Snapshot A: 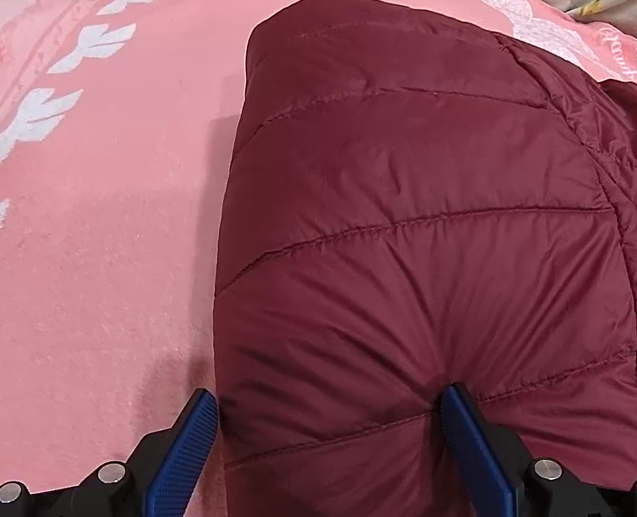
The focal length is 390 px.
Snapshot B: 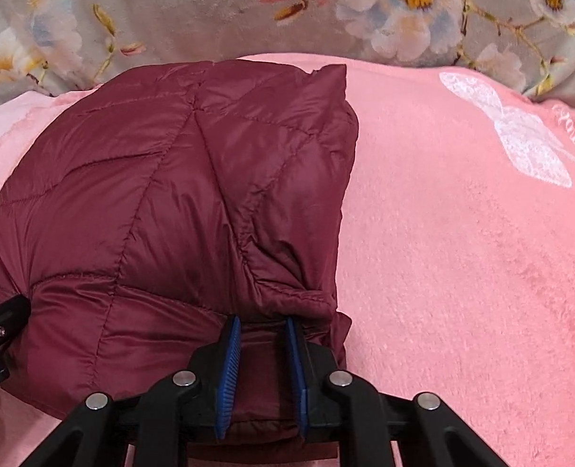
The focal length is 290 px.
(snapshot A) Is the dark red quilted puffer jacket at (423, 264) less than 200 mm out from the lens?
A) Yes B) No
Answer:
A
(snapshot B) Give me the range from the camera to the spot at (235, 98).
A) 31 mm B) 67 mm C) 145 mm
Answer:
C
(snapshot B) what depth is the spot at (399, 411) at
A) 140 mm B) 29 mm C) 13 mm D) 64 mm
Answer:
D
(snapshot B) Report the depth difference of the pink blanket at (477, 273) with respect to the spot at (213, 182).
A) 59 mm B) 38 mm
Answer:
B
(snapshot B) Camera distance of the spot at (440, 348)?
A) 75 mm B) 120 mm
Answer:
B
